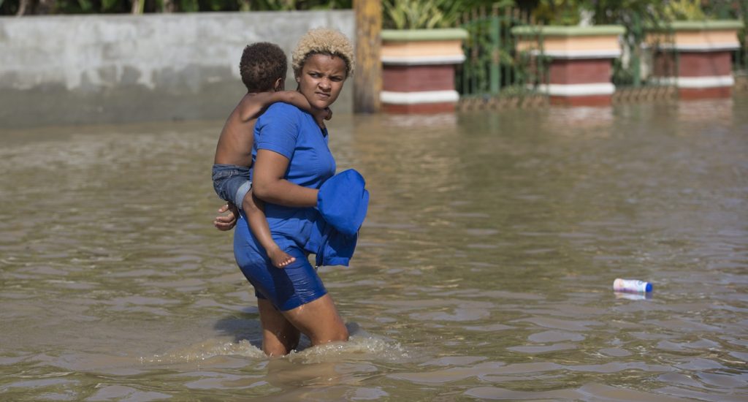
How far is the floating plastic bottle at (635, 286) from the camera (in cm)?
686.3
